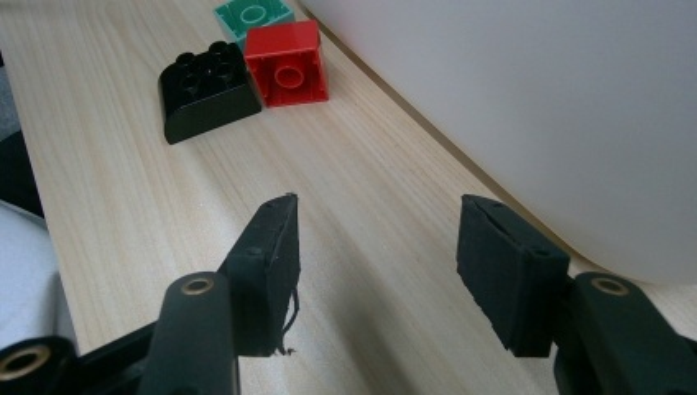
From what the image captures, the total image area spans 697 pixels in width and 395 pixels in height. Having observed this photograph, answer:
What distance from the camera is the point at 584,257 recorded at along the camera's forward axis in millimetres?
108

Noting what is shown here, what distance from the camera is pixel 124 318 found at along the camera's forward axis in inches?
5.35

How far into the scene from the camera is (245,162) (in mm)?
164

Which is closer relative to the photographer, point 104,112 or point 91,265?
point 91,265

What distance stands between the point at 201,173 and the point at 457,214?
114mm

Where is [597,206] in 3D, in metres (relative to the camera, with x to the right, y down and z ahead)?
(0.071, 0.003, 0.101)

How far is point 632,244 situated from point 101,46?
27.7cm

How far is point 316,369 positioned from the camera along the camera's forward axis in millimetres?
121

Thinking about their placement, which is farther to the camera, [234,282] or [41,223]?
[41,223]

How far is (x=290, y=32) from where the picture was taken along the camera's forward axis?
6.06 inches

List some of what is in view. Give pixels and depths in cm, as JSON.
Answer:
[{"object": "tabletop", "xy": [124, 188], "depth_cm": 16.4}]

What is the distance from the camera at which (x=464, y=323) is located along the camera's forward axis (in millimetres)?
123

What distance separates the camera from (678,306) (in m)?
0.118

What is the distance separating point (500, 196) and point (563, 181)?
0.124ft

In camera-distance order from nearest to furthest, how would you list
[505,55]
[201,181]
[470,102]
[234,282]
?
[234,282]
[505,55]
[470,102]
[201,181]

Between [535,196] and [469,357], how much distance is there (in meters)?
0.058

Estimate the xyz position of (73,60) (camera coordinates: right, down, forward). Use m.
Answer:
(-0.164, -0.082, 0.211)

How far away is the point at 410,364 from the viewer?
118 millimetres
